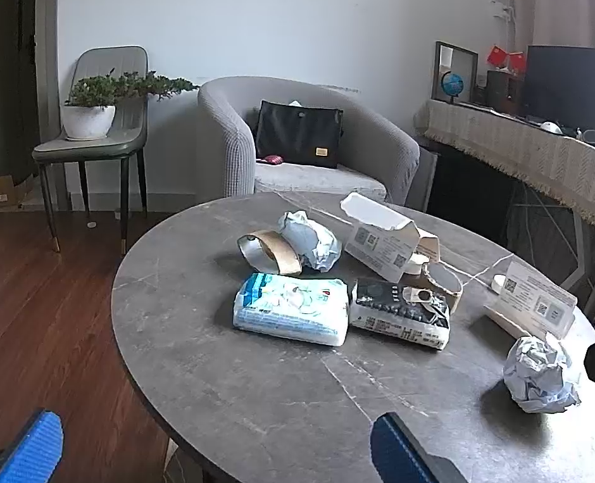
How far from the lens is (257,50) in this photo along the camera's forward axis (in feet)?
5.167

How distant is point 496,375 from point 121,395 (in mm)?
798

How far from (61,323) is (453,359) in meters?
1.074

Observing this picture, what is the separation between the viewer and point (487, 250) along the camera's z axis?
18.33 inches

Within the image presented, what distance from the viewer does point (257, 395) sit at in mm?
197

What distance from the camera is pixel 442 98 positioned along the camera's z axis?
1685mm

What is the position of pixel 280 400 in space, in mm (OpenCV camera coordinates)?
(-7, 85, 197)

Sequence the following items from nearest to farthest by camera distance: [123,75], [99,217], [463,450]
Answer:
[463,450]
[123,75]
[99,217]

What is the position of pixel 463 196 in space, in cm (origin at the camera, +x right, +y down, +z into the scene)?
(76.0, -22.3, 165.3)

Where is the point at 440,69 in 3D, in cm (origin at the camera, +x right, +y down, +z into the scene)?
(71.5, -83.1, 166.1)

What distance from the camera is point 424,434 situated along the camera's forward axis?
0.187 metres

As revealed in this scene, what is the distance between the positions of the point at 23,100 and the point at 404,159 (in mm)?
2426

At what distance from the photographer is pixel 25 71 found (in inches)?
79.20

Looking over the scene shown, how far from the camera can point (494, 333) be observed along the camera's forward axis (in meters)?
0.290

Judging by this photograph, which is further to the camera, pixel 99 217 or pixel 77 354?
pixel 99 217

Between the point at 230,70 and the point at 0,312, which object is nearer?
the point at 0,312

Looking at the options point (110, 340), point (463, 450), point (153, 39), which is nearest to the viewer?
point (463, 450)

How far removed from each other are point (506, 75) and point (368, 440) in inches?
74.88

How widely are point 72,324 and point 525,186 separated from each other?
191.2 centimetres

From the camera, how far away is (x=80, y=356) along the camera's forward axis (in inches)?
33.60

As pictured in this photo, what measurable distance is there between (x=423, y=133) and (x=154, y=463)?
1.719m

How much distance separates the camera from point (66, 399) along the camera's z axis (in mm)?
719

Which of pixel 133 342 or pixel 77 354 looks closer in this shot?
pixel 133 342
